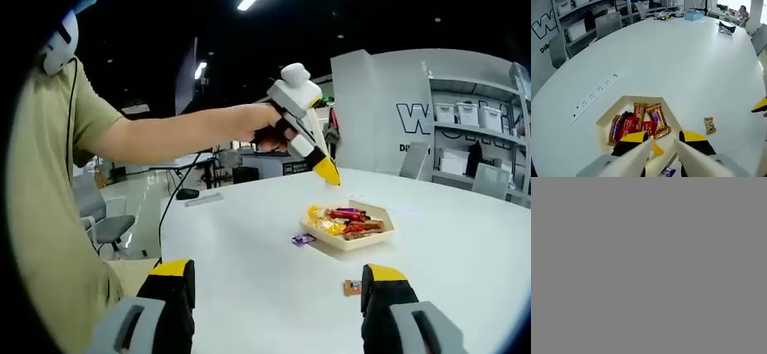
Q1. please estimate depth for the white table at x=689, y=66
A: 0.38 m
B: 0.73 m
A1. A

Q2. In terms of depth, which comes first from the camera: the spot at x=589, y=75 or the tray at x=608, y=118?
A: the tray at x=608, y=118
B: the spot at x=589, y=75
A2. A

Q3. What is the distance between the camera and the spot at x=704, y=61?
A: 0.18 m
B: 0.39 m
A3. B

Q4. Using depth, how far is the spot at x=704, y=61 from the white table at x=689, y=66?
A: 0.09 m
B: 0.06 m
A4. A

